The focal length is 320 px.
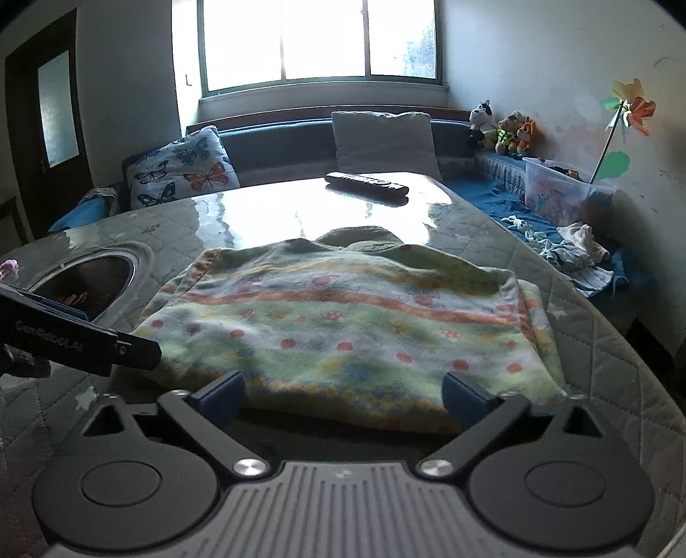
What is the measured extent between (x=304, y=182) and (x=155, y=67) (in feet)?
5.981

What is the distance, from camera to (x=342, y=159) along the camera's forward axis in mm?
1674

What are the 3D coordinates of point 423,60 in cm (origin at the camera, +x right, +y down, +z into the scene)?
(70.4, -207.9, 214.4)

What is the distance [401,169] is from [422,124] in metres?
0.319

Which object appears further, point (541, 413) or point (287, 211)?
point (287, 211)

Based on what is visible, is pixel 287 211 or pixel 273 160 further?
pixel 273 160

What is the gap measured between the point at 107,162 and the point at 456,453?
8.011 feet

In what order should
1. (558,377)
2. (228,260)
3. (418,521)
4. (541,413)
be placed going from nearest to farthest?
(418,521) → (541,413) → (558,377) → (228,260)

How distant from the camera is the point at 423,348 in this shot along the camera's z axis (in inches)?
7.66

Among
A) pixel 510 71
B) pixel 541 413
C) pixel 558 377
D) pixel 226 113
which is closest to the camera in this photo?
pixel 541 413

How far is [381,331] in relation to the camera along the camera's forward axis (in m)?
0.201

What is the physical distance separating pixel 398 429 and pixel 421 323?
0.078m

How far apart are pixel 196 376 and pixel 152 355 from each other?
3.2 centimetres

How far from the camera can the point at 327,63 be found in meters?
2.099

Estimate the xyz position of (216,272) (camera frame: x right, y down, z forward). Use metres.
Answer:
(-0.118, -0.025, 0.282)

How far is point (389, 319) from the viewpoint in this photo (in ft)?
0.689

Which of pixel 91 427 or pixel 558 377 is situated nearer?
pixel 91 427

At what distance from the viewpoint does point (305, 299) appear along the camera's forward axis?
229 millimetres

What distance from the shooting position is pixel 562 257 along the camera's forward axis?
0.829 meters

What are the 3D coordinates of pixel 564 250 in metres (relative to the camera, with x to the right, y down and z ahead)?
(0.725, -0.162, 0.853)

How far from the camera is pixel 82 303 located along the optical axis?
0.940 feet

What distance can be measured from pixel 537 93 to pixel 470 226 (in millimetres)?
1638

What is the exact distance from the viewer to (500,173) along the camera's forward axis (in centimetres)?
152.7
